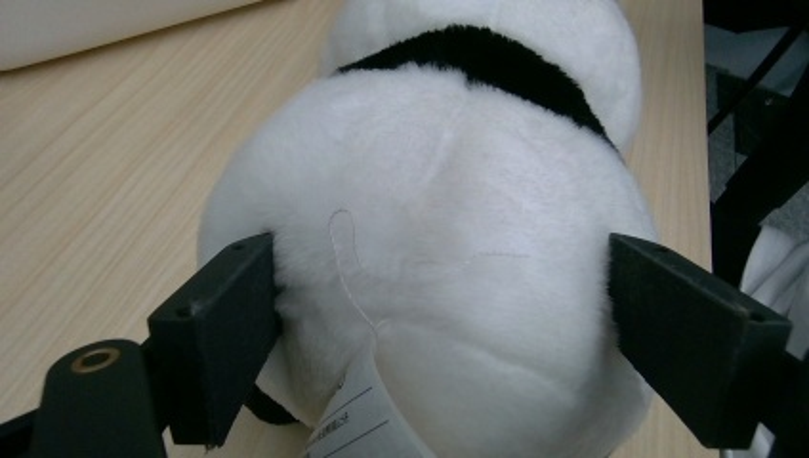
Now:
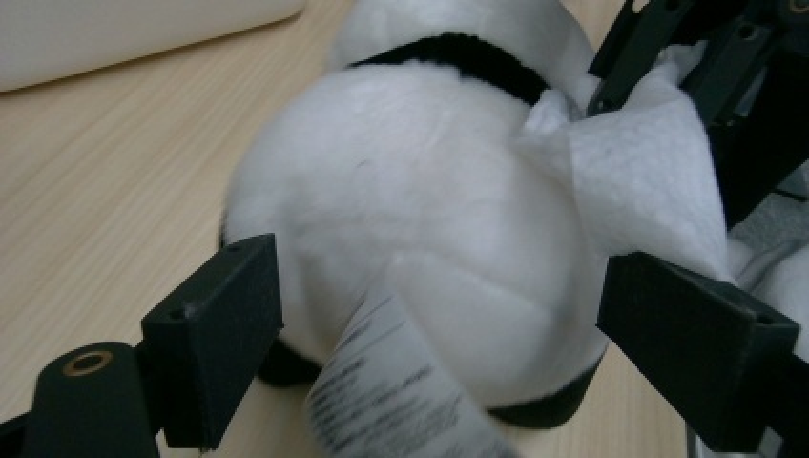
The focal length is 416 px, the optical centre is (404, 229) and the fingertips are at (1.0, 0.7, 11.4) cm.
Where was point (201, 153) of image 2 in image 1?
[205, 133]
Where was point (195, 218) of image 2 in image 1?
[198, 202]
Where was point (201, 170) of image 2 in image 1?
[205, 151]
